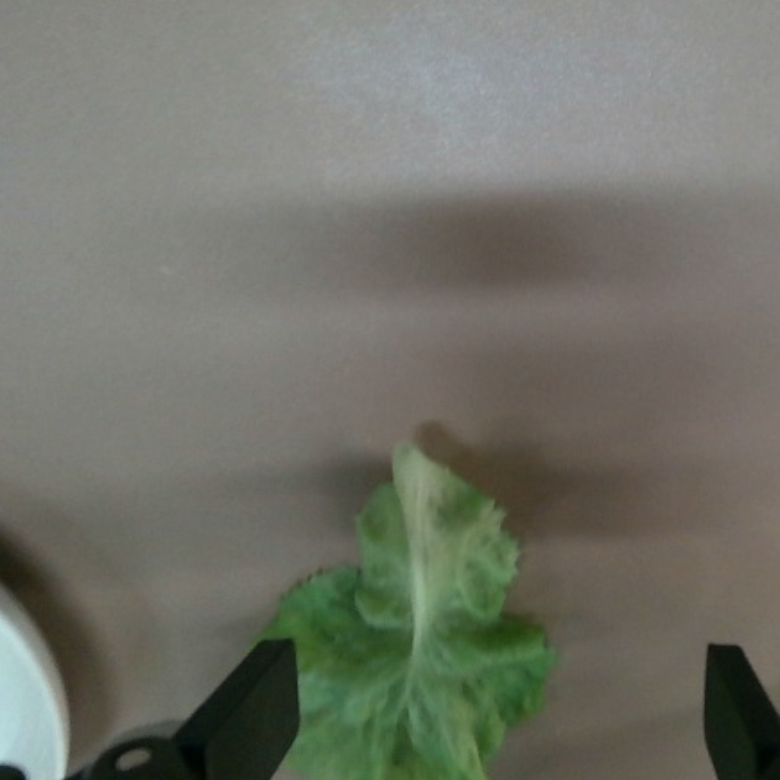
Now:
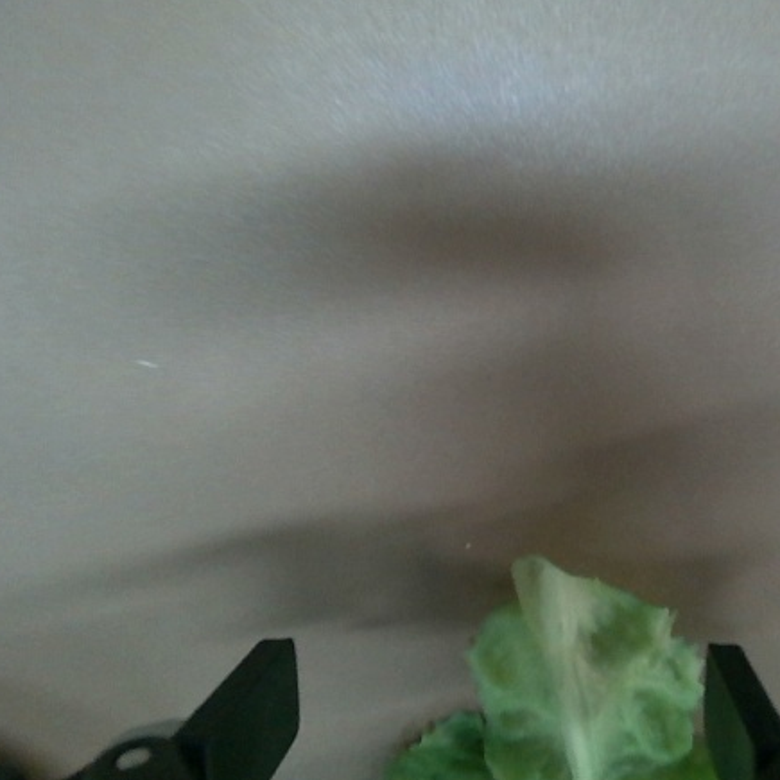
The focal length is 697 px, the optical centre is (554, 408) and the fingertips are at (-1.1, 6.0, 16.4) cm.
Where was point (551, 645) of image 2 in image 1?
[409, 507]
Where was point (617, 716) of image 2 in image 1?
[451, 574]
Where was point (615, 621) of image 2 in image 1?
[456, 501]
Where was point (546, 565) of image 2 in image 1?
[414, 449]
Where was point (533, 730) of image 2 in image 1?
[392, 580]
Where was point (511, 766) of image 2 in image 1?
[372, 604]
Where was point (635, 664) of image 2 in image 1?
[468, 538]
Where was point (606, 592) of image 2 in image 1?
[453, 479]
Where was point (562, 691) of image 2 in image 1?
[412, 543]
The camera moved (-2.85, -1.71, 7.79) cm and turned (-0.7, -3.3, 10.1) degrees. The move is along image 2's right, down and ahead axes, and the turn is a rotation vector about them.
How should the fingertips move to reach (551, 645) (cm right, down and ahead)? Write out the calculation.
Match in image 1: (409, 507)
Lens distortion: small
With the camera's turn undone = (409, 507) rotated by (0.7, 3.3, -10.1) degrees = (469, 518)
Parallax in y = 518 - 645 = -127 px
Pixels from centre = 518 - 408 = 110 px
Depth = (focal length * move down - pixels from centre * move ahead) / parallax = (697 * (-1.71) - 110 * 7.79) / (-127) = (-1191.87 - 856.9) / (-127) = -2048.77 / (-127) = 16.1 cm
Right of the camera = (x - centre x) * depth / focal length = (551 - 554) * 16.1 / 697 = -0.1 cm
Down from the camera = (y - centre y) * depth / focal length = (645 - 408) * 16.1 / 697 = 5.5 cm
From the fingertips = (right, down, depth) - fingertips = (-0.1, 5.5, 16.1) - (-1.1, 6.0, 16.4) = (1.0, -0.5, -0.3) cm
Between the fingers? yes
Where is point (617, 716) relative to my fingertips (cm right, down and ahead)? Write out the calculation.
Match in image 1: (451, 574)
Lens distortion: small
With the camera's turn undone = (451, 574) rotated by (0.7, 3.3, -10.1) degrees = (521, 576)
Parallax in y = 576 - 716 = -140 px
Pixels from centre = 576 - 408 = 168 px
Depth = (focal length * move down - pixels from centre * move ahead) / parallax = (697 * (-1.71) - 168 * 7.79) / (-140) = (-1191.87 - 1308.72) / (-140) = -2500.59 / (-140) = 17.9 cm
Right of the camera = (x - centre x) * depth / focal length = (617 - 554) * 17.9 / 697 = 1.6 cm
Down from the camera = (y - centre y) * depth / focal length = (716 - 408) * 17.9 / 697 = 7.9 cm
From the fingertips = (right, down, depth) - fingertips = (1.6, 7.9, 17.9) - (-1.1, 6.0, 16.4) = (2.7, 1.9, 1.5) cm
Between the fingers? no
